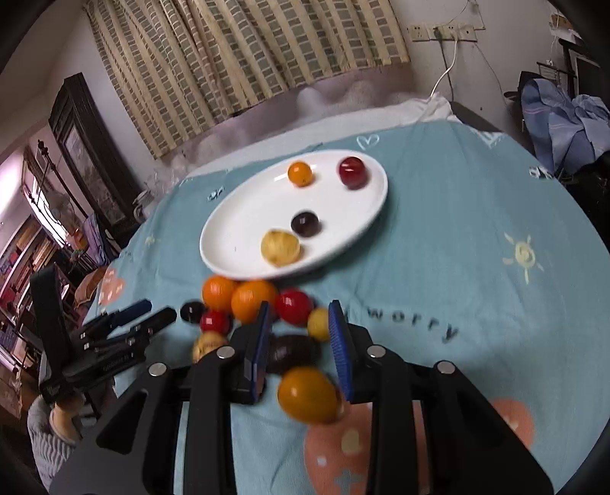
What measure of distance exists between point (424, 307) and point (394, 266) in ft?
0.17

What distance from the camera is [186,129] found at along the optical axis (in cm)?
105.3

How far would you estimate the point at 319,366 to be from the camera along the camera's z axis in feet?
0.53

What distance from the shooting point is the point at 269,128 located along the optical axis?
3.493ft

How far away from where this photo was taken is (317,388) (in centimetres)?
12.6

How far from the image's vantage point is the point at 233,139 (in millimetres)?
1128

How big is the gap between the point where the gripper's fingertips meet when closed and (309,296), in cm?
8.4

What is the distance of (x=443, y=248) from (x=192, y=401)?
0.679ft

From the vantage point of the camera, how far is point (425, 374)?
0.07 m

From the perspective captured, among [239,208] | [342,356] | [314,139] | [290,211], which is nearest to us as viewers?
[342,356]

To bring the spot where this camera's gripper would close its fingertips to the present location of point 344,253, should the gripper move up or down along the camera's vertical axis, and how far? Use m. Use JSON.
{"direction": "up", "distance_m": 0.032}

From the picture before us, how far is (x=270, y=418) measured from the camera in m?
0.14

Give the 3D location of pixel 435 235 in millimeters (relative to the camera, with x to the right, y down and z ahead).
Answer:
(124, -13, 194)

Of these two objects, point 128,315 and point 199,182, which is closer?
point 128,315

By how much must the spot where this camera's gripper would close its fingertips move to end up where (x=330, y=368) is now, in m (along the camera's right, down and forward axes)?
(0.020, 0.053, 0.029)

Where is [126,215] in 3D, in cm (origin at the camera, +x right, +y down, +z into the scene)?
(-127.5, -24.2, 134.6)

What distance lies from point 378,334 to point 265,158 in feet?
1.66

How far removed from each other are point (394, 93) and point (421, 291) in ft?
3.41

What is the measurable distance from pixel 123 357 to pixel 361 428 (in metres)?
0.18

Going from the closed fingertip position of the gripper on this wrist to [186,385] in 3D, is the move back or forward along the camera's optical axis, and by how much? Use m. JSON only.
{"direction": "back", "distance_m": 0.070}

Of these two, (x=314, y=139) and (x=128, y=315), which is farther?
(x=314, y=139)

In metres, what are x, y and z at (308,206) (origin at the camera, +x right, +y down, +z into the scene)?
(0.009, -0.057, 0.314)

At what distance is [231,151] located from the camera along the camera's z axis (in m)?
1.19

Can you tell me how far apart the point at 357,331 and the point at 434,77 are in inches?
45.77

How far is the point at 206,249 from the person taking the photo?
28.6 cm

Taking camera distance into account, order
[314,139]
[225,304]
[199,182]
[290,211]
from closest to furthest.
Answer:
[225,304] → [290,211] → [314,139] → [199,182]

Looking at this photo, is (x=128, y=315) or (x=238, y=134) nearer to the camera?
(x=128, y=315)
